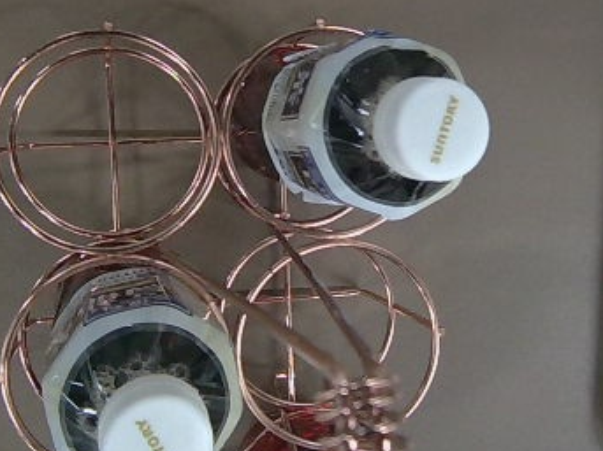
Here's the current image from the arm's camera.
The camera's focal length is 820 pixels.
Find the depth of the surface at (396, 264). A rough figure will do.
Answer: 0.45 m.
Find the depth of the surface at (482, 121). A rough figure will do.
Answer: 0.25 m.
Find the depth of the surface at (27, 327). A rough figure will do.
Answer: 0.43 m.
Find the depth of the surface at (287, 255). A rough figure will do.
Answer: 0.44 m.
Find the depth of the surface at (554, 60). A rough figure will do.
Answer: 0.45 m.
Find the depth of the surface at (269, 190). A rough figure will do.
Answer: 0.44 m.
